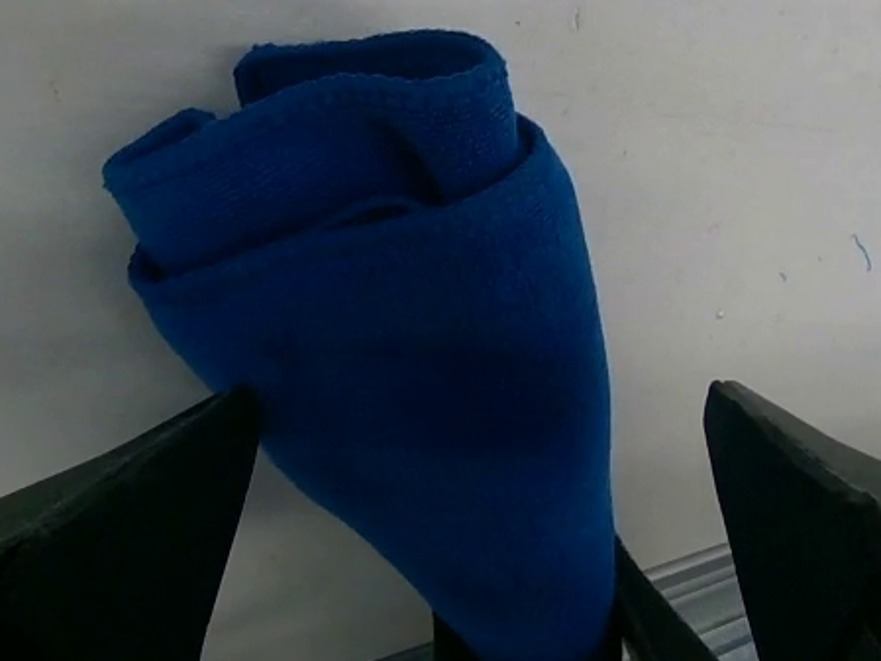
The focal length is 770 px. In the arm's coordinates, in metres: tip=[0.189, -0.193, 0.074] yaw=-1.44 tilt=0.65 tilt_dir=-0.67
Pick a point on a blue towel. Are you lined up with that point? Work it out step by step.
Blue towel: pixel (362, 246)
Where the gripper would land if lowered vertically: (482, 393)
Offset right in the image: about -0.022 m
Offset up in the image: about 0.035 m
Image right, in the arm's axes = (cos(yaw), sin(yaw)) = (cos(-1.44), sin(-1.44)) = (0.130, -0.991)
Image up, in the arm's axes = (-sin(yaw), cos(yaw)) = (0.991, 0.130)
Move = offset right * image right + offset up * image up = -0.022 * (0.130, -0.991) + 0.035 * (0.991, 0.130) = (0.032, 0.026) m
New position = tip + move = (0.189, -0.193) + (0.032, 0.026) = (0.221, -0.167) m
Distance to move = sqrt(0.032^2 + 0.026^2) = 0.041 m
Lined up (within 0.02 m)? 0.041 >= 0.02, so no
